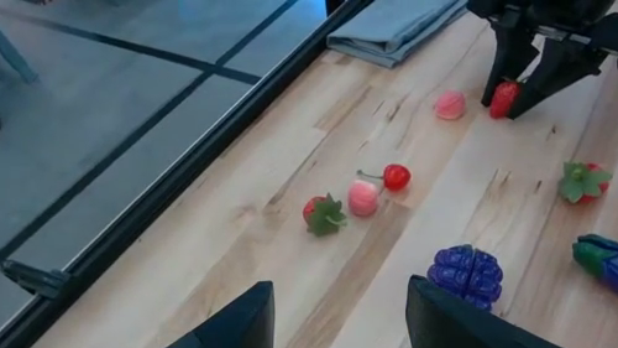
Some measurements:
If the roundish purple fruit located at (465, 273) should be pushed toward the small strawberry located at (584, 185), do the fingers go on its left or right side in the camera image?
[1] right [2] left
[2] left
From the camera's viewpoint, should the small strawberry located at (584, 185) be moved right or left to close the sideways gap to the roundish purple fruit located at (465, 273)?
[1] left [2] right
[1] left
